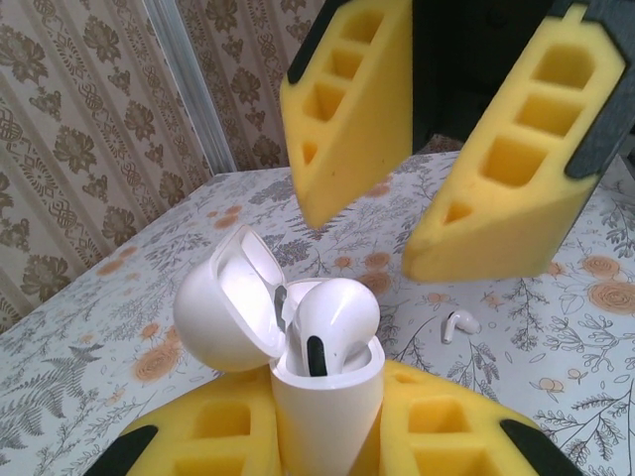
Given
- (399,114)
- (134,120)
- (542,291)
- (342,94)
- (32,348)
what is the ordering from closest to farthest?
(342,94)
(399,114)
(542,291)
(32,348)
(134,120)

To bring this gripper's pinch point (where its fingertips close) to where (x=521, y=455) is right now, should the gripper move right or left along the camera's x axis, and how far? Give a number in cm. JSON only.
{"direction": "right", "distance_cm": 2.7}

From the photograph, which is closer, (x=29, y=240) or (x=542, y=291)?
(x=542, y=291)

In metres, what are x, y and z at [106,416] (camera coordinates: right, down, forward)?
(-0.181, 0.150, 0.322)

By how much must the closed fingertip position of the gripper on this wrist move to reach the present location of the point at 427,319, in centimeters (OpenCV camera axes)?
(8.9, 3.5, 23.5)

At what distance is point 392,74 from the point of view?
108mm

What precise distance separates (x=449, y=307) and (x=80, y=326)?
1.363 ft

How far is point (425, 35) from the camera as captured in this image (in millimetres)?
114

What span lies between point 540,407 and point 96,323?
0.451 metres

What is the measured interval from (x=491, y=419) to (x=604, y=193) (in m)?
0.468

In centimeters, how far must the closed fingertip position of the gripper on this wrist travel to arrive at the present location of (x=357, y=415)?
3.0

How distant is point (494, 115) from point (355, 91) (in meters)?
0.034

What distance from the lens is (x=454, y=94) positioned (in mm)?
137

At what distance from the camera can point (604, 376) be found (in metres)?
0.248

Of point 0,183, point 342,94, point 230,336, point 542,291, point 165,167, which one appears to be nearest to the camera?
point 230,336

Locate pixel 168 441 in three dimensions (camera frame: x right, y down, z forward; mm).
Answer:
(-24, 32, 60)

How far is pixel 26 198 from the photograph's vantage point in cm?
52.2

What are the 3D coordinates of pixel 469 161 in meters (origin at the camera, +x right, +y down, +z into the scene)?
(0.031, -0.016, 0.081)

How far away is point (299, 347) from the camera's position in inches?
2.81

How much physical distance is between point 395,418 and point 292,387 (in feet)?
0.061

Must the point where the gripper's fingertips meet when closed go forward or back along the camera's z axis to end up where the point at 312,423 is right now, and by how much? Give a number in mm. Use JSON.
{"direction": "back", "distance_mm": 29}

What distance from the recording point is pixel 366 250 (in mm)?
443

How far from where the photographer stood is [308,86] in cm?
10.4

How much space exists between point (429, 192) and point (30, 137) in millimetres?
556

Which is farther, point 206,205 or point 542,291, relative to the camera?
point 206,205

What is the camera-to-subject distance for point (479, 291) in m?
0.343
